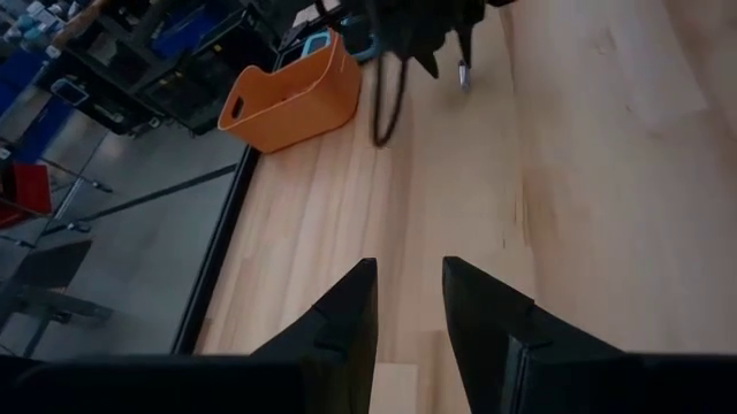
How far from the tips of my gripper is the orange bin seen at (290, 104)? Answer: Around 409 millimetres to the orange bin seen at (290, 104).
